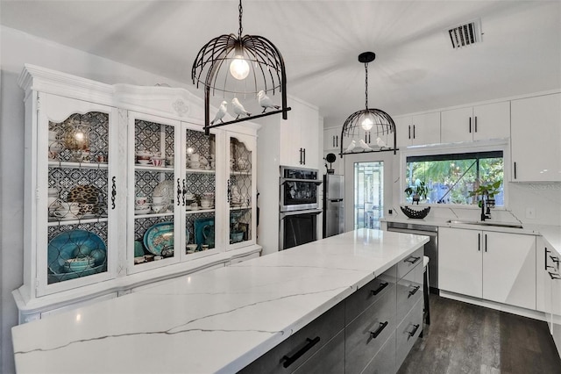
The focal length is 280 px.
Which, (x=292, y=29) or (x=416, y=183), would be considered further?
(x=416, y=183)

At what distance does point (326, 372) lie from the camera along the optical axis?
3.51ft

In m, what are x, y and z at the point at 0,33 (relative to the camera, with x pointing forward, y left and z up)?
(1.82, 1.84, 1.01)

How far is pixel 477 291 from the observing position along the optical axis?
308cm

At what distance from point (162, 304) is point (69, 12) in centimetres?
183

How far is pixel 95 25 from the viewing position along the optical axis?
181cm

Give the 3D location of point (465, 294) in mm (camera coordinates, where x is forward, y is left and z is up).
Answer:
(3150, -2111, -1222)

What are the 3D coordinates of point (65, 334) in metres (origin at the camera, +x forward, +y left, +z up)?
(0.80, 0.62, -0.43)

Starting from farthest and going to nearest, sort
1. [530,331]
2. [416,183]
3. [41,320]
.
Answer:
[416,183] > [530,331] > [41,320]

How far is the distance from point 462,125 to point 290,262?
122 inches

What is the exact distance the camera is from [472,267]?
311cm

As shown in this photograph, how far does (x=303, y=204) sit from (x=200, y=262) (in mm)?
1361

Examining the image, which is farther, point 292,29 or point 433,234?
point 433,234

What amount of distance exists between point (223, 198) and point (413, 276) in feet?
5.71

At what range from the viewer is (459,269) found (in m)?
3.18

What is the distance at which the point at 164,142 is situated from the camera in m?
2.32

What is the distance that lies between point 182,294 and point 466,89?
10.7 ft

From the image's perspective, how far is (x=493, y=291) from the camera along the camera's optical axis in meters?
2.98

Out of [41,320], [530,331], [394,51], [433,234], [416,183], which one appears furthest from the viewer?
[416,183]

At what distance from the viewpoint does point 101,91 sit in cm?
190

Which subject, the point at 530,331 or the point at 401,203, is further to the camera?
the point at 401,203

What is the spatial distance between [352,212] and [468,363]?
2.58m

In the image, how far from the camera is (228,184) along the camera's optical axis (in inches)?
107
